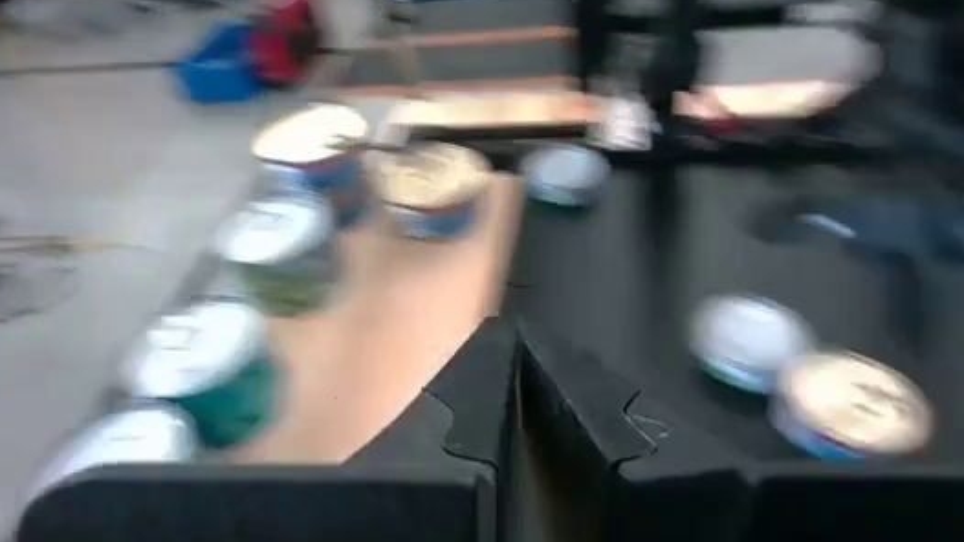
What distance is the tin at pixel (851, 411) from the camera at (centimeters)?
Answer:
47.0
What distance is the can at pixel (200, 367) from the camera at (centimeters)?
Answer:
36.8
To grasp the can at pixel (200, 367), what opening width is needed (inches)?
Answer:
3.8
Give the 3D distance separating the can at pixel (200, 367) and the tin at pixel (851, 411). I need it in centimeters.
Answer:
48.8
